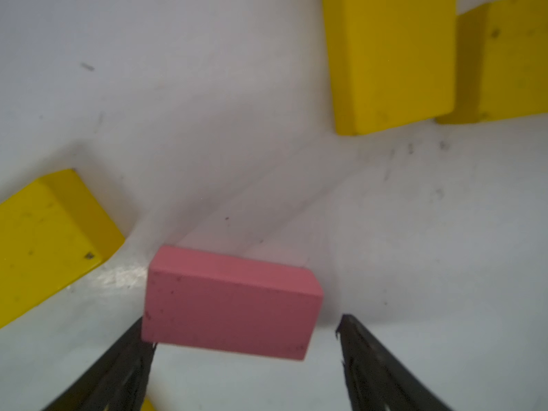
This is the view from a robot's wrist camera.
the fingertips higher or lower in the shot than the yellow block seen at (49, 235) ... lower
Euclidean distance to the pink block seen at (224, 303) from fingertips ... 3 centimeters
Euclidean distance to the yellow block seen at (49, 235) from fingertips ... 8 centimeters
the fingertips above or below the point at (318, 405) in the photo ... above
